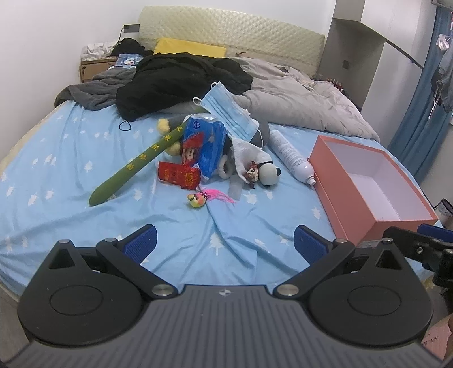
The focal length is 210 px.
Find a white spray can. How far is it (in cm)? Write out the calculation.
Location: (301, 169)
Endpoints: (284, 165), (298, 152)
Size in pixels = √((298 - 284)² + (165 - 152)²) = 19 px
True size ≈ 5.4 cm
Distance from the camera = focal length × true size / size in pixels = 210 × 5.4 / 19 = 59.7 cm
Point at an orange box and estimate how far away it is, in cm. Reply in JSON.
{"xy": [381, 189], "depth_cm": 59.9}
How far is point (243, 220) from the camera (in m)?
0.429
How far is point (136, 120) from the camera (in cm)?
67.8
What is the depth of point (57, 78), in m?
1.109
